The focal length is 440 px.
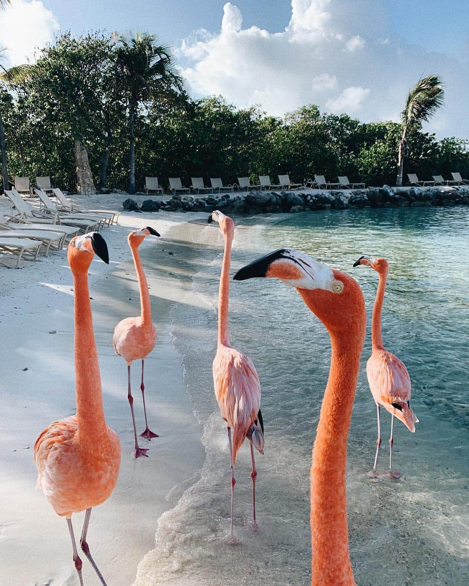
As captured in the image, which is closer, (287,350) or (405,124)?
(287,350)

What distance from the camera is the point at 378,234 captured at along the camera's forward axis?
64.5 ft

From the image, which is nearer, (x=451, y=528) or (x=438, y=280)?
(x=451, y=528)

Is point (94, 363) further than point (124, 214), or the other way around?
point (124, 214)

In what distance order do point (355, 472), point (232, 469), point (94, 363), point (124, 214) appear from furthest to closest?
1. point (124, 214)
2. point (355, 472)
3. point (232, 469)
4. point (94, 363)

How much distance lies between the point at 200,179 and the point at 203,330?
23.2 m

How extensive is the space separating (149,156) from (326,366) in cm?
2590

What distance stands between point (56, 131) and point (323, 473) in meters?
27.1

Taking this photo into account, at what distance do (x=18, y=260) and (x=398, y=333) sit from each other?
7939 mm

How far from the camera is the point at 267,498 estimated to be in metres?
3.81

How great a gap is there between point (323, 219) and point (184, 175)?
11417 millimetres

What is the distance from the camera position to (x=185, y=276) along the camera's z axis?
11312mm

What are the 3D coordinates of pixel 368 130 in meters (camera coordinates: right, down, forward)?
(11.05, -13.46, 36.09)

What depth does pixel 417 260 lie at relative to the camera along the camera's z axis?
14539mm

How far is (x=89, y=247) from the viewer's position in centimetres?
220

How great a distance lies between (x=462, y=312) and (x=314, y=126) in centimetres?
2819

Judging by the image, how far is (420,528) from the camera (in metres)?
3.61

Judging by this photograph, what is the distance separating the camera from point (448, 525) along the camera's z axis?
12.0 feet

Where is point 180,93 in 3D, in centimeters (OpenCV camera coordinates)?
(-323, -1205, 2630)

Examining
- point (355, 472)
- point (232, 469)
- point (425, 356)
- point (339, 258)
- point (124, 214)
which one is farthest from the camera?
point (124, 214)

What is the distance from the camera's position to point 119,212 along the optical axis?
19.8 metres

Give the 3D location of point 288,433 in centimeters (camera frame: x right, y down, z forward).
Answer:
(61, 156, 486)

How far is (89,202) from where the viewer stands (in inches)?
907
